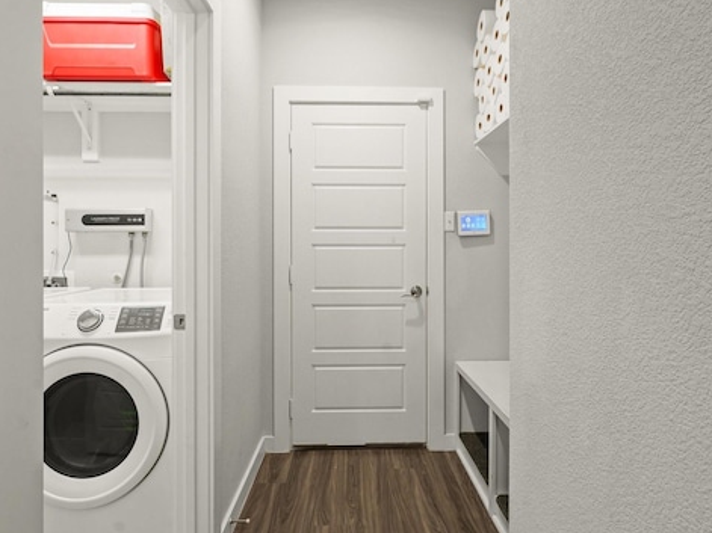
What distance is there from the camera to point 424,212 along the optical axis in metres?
2.81

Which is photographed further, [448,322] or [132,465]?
[448,322]

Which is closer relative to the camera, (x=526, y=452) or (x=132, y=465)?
(x=526, y=452)

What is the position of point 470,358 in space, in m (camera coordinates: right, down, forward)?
(0.67, 0.53, 2.85)

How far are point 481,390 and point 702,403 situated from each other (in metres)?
1.69

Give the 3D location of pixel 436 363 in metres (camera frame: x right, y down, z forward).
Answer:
(0.46, 0.56, 2.83)

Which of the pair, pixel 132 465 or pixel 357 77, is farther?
pixel 357 77

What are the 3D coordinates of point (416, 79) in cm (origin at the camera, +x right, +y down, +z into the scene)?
(35, -109, 281)

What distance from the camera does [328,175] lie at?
2801 millimetres

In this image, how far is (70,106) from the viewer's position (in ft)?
7.86

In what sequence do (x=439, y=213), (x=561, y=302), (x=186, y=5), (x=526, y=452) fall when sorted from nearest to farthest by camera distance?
(x=561, y=302), (x=526, y=452), (x=186, y=5), (x=439, y=213)

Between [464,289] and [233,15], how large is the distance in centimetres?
184

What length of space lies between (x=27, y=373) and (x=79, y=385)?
1215 mm

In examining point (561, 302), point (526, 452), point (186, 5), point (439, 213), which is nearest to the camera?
point (561, 302)

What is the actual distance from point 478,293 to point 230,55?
1.82 meters

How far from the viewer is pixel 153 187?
8.37ft

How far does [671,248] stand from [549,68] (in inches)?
21.6

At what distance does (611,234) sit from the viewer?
0.80 m

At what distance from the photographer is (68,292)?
85.3 inches

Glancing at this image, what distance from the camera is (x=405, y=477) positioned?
2483 millimetres

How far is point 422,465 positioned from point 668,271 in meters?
2.24

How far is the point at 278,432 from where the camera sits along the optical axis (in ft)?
9.26

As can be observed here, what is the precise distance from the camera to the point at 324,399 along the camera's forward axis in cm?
286
